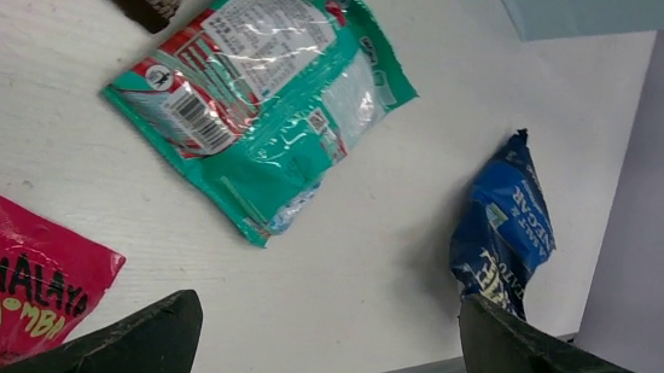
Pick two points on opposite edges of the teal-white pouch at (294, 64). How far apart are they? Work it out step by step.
Physical span ≈ 14.3 cm
Edges: (180, 173), (361, 2)
Span in the image = √((361 − 180)² + (173 − 2)²) = 249 px
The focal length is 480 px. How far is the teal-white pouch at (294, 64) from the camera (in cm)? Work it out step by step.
Depth = focal length × physical span ÷ span in the image = 480 × 14.3 ÷ 249 = 27.6 cm
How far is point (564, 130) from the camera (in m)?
0.571
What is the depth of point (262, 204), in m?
0.279
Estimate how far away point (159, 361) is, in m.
0.119
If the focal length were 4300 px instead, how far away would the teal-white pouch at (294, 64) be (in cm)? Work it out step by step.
Depth = focal length × physical span ÷ span in the image = 4300 × 14.3 ÷ 249 = 246.9 cm
